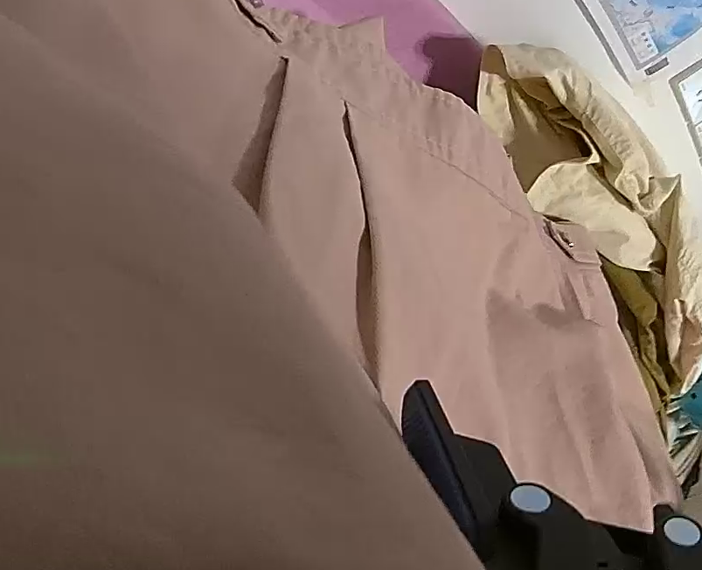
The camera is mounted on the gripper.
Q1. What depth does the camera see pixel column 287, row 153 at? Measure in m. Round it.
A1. 0.14

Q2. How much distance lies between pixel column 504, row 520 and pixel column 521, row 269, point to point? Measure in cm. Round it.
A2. 18

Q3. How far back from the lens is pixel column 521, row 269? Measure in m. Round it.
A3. 0.25

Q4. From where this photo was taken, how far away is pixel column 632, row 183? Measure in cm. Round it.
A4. 37

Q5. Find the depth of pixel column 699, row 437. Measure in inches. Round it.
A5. 42

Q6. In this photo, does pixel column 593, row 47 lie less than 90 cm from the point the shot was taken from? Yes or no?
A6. Yes

